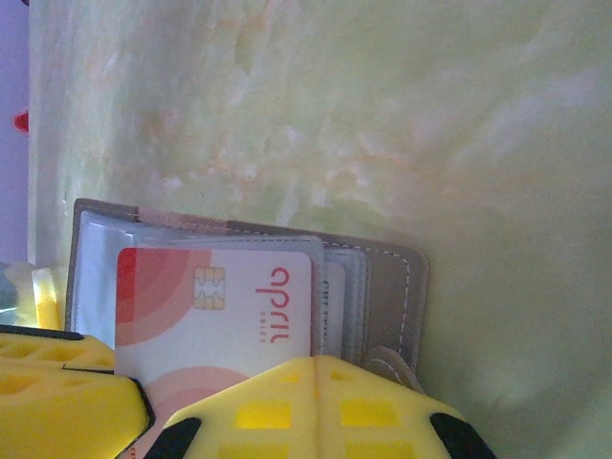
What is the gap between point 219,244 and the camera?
9.8cm

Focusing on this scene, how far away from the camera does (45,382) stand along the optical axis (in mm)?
94

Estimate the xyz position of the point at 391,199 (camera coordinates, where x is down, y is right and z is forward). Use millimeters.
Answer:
(-8, 21, 94)

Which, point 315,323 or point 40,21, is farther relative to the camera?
point 40,21

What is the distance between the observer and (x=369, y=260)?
98 mm

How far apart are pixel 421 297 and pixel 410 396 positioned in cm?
2.6

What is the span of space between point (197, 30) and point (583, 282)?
16.8cm

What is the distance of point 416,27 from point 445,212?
45mm

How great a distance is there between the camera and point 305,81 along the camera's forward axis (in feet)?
0.378

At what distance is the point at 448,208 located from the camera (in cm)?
8.4

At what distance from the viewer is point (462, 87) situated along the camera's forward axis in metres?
0.081

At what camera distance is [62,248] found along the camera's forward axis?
1.095 feet

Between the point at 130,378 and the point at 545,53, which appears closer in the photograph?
the point at 545,53

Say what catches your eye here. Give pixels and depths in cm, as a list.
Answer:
- card holder (387, 287): 9.5 cm

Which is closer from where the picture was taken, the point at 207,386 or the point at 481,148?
the point at 481,148

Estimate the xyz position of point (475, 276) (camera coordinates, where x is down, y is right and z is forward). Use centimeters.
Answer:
(1.0, 3.6, 8.0)

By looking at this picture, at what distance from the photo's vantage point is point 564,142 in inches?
2.68
